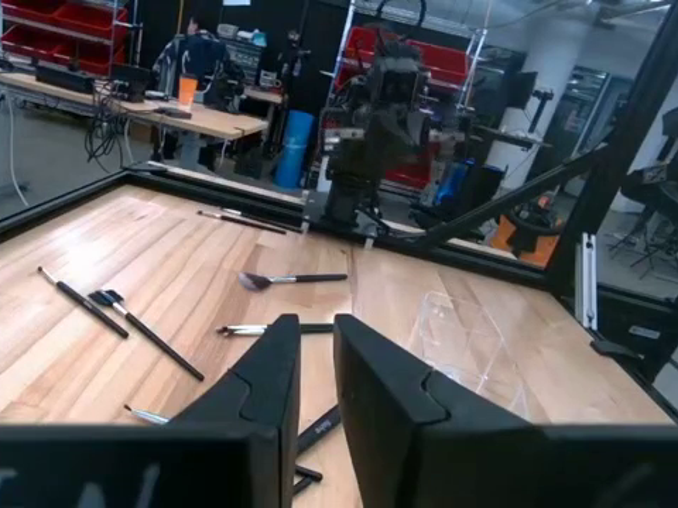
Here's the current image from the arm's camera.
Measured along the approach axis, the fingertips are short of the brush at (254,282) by forty centimetres.
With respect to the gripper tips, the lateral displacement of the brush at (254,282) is four centimetres left.
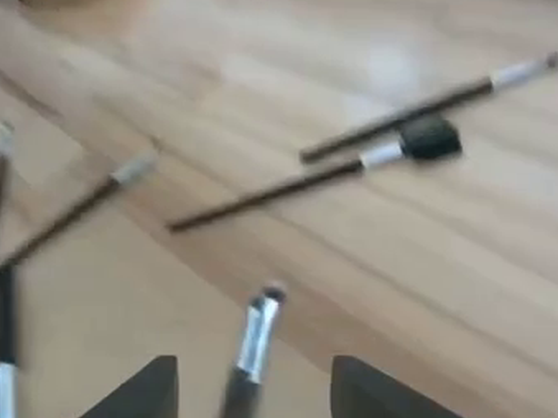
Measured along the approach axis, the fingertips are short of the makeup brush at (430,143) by eighteen centimetres.
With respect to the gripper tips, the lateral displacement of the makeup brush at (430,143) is ten centimetres right.
